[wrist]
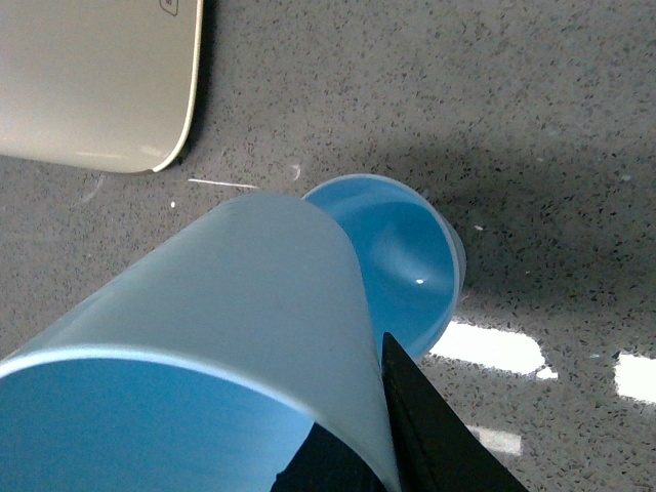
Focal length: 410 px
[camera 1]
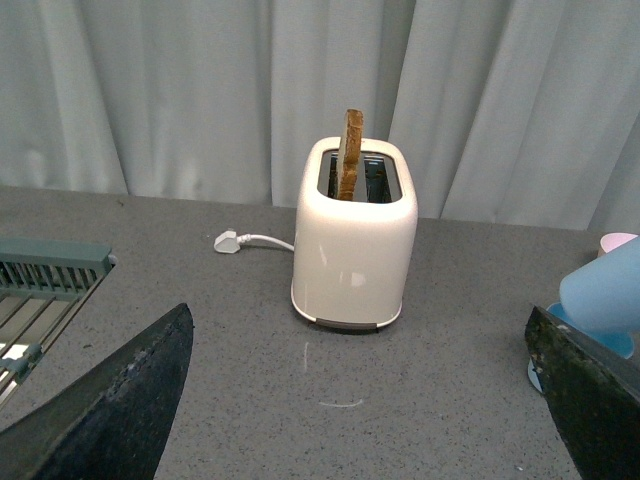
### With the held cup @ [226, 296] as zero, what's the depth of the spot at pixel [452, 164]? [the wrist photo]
It's 146 millimeters farther away.

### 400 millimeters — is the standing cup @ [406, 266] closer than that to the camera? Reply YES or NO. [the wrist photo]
YES

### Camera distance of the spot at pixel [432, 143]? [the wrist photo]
Approximately 225 millimeters.

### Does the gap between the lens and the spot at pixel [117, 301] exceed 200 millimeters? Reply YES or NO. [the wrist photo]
NO

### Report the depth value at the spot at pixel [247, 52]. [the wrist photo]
Looks like 286 millimeters.

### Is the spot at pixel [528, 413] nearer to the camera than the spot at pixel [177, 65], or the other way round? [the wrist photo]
The nearer one is the spot at pixel [528, 413].

